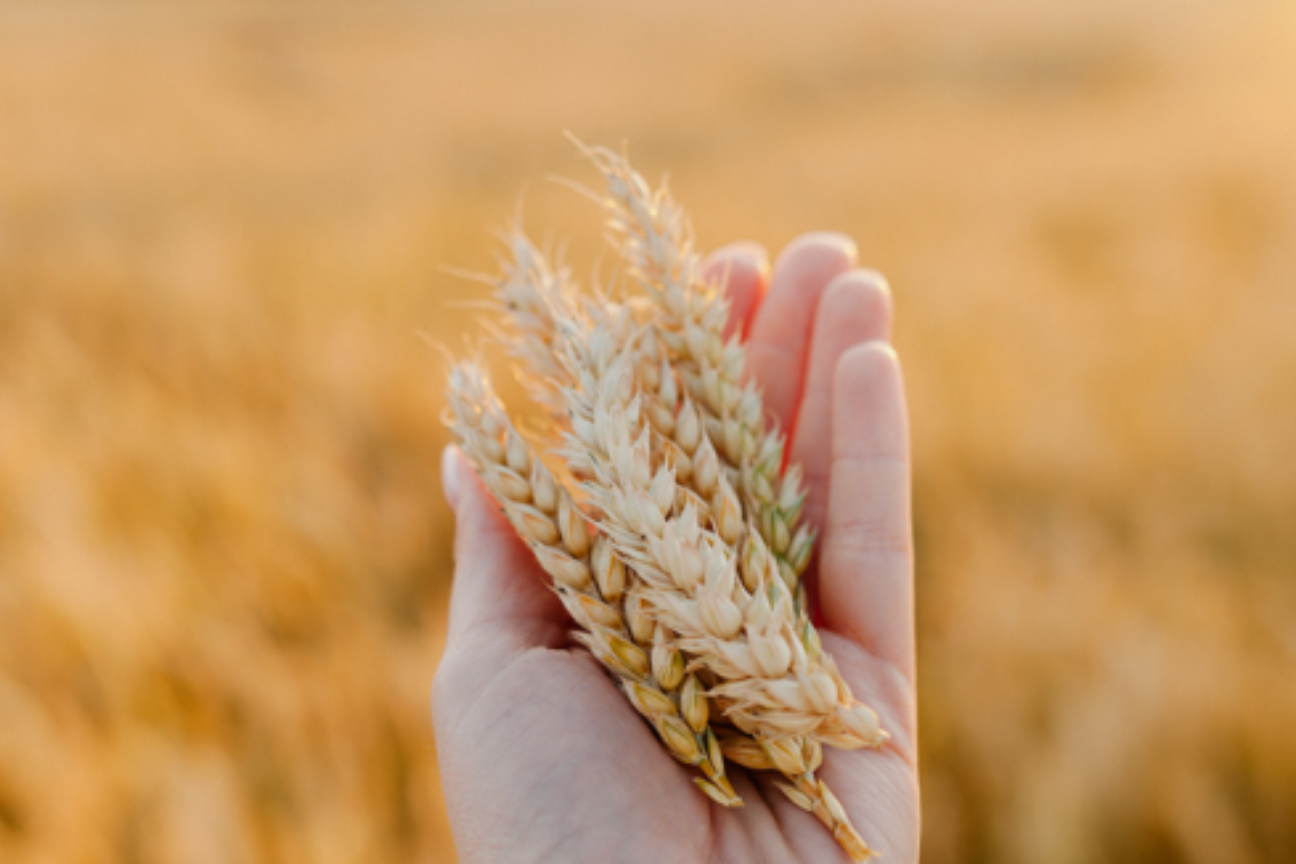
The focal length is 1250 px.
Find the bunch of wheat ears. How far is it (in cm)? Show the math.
Position in the image: (666, 504)
Edge pixels: (587, 149), (857, 860)
Span in pixels = √((857 - 587)² + (860 - 149)²) = 761 px
Real span ≈ 12.3 cm
Depth = focal length · real span / span in pixels = 1250 · 12.3 / 761 = 20.2 cm
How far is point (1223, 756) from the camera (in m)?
0.28
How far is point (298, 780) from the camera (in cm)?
28.3
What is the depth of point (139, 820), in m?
0.27
